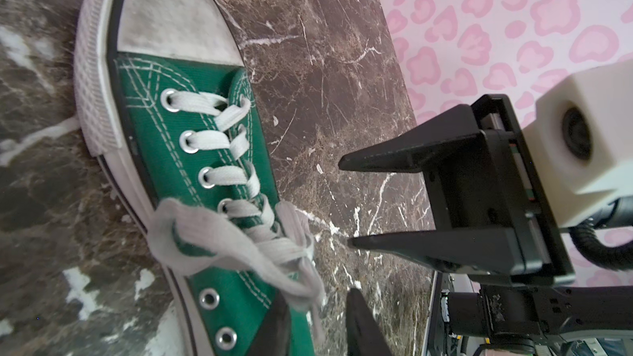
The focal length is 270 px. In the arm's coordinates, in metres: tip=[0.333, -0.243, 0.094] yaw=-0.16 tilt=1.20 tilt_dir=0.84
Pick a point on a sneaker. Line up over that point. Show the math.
Sneaker: pixel (167, 113)
Spot straight below the gripper: (231, 302)
Gap right in the image ≈ -0.044 m
Gap up in the image ≈ 0.070 m
Image right, in the arm's axes = (cos(yaw), sin(yaw)) = (cos(-0.16), sin(-0.16)) = (0.987, -0.159)
Image up, in the arm's axes = (-sin(yaw), cos(yaw)) = (0.159, 0.987)
Move = gap right × image right + gap up × image up = -0.044 × (0.987, -0.159) + 0.070 × (0.159, 0.987) = (-0.032, 0.076) m
Target = tip + move = (0.333, -0.243) + (-0.032, 0.076) = (0.301, -0.167) m
Distance to move = √((-0.032)² + 0.076²) = 0.082 m
Lined up to begin with (within 0.02 m)? 0.082 ≥ 0.02, so no
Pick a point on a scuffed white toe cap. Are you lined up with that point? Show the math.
Scuffed white toe cap: pixel (172, 22)
Spot straight below the gripper: (231, 302)
Gap right in the image ≈ -0.052 m
Gap up in the image ≈ 0.109 m
Image right, in the arm's axes = (cos(yaw), sin(yaw)) = (cos(-0.16), sin(-0.16)) = (0.987, -0.159)
Image up, in the arm's axes = (-sin(yaw), cos(yaw)) = (0.159, 0.987)
Move = gap right × image right + gap up × image up = -0.052 × (0.987, -0.159) + 0.109 × (0.159, 0.987) = (-0.034, 0.116) m
Target = tip + move = (0.333, -0.243) + (-0.034, 0.116) = (0.299, -0.127) m
Distance to move = √((-0.034)² + 0.116²) = 0.121 m
Lined up (within 0.02 m)? 0.121 ≥ 0.02, so no
